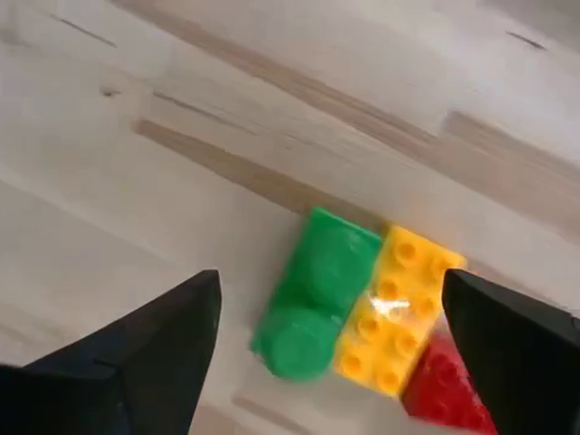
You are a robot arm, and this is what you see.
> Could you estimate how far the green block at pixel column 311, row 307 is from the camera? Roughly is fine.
14 cm
